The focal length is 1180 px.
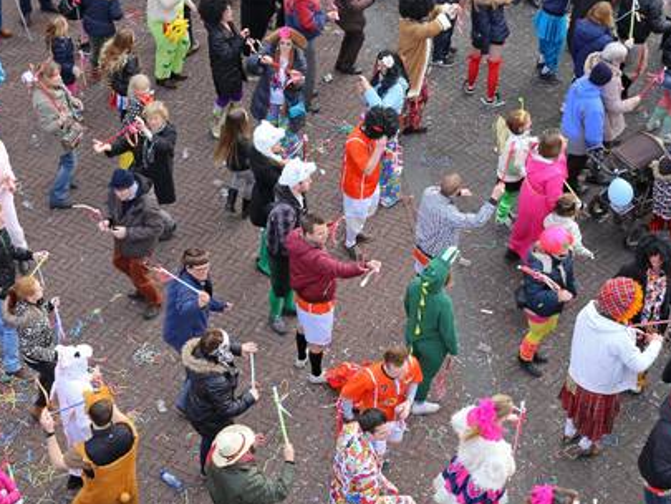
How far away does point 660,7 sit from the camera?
47.6 feet

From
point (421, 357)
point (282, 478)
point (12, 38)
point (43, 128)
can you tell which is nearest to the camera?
point (282, 478)

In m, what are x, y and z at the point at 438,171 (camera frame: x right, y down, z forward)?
(1.20, -0.94, 13.84)

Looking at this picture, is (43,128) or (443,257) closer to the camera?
(443,257)

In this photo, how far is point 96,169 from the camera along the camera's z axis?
13.6m

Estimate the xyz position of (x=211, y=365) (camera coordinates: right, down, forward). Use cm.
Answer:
(-97, 89, 913)

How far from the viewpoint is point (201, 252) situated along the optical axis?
10090 mm

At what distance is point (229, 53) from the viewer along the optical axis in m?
13.3

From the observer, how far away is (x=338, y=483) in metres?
8.88

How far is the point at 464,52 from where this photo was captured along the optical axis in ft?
52.4

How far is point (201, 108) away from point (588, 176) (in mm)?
4812

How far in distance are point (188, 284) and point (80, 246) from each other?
283cm

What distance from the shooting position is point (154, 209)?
11.3 meters

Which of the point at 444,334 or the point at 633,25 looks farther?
the point at 633,25

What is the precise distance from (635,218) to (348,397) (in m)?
4.90

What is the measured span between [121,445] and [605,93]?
6.99 meters

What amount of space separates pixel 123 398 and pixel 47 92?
11.9 ft

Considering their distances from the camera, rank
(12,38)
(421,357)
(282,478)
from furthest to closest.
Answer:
(12,38)
(421,357)
(282,478)

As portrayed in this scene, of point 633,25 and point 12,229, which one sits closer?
point 12,229

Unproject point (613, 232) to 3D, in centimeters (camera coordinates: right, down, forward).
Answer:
(305, -21, 1312)

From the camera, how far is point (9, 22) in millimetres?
15995

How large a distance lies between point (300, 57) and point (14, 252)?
4474 mm

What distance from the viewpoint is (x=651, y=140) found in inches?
506
